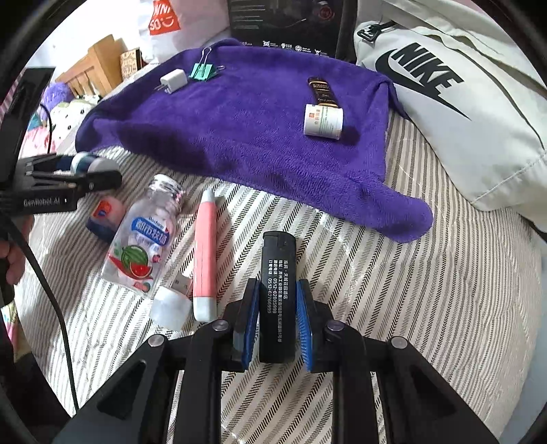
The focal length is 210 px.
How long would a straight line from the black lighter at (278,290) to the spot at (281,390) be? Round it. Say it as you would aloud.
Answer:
Six centimetres.
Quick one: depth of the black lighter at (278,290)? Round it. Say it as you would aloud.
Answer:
Twelve centimetres.
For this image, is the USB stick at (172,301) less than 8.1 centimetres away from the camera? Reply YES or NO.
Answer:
NO.
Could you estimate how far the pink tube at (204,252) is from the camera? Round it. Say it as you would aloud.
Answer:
Twelve centimetres.
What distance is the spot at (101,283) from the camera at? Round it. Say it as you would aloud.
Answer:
Twelve centimetres.
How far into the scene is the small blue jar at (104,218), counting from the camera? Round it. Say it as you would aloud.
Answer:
Thirteen centimetres.
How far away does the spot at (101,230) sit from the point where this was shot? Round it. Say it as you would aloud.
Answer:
Thirteen centimetres.
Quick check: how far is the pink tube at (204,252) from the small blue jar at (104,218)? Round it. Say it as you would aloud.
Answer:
Ten centimetres.
